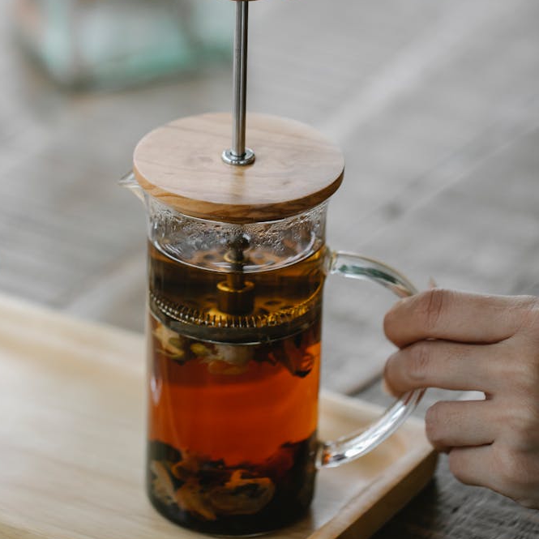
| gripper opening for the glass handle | 2 inches |
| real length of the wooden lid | 4 inches |
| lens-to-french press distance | 34 inches |
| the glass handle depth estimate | 36 inches |
